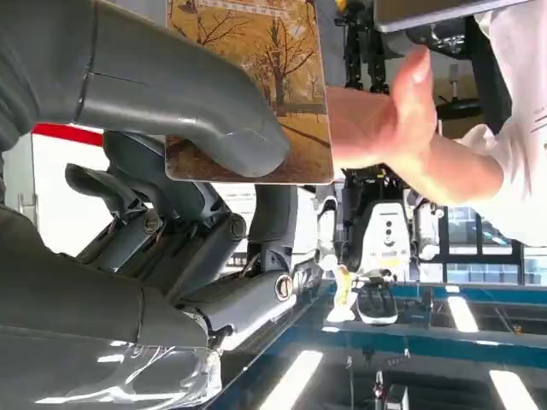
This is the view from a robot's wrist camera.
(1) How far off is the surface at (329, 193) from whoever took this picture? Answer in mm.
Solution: 1930 millimeters
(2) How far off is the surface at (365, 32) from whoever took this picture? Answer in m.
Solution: 2.040 meters
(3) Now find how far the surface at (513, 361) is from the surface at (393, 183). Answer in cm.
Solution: 307.9 centimeters
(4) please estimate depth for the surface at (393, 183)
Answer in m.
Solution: 2.037 meters
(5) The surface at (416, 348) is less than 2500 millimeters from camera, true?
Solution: no
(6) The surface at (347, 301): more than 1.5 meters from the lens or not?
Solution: yes
